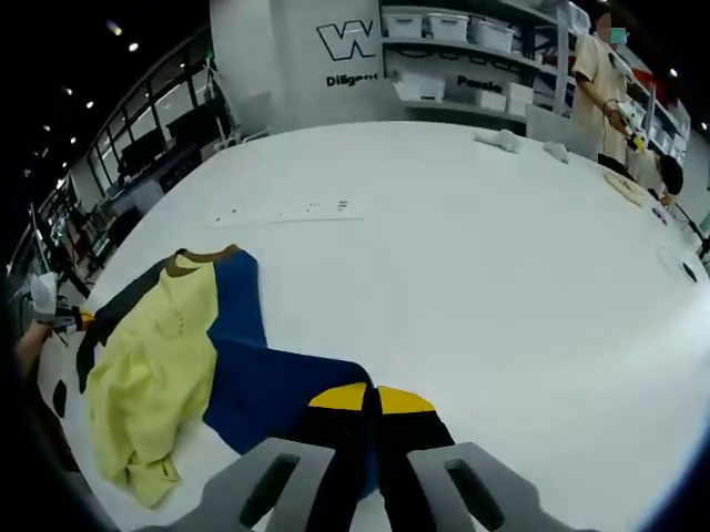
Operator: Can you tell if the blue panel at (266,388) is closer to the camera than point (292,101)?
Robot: Yes.
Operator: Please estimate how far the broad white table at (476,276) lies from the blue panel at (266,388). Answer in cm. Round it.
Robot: A straight line from the broad white table at (476,276) to the blue panel at (266,388) would be 22cm long.
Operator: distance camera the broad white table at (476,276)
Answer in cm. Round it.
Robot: The distance from the camera to the broad white table at (476,276) is 22cm.
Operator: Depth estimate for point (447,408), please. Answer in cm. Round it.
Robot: The camera sees point (447,408) at a depth of 15cm.
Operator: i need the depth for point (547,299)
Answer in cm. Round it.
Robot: In camera coordinates, point (547,299) has a depth of 19cm.
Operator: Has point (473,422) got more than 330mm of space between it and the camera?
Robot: No.
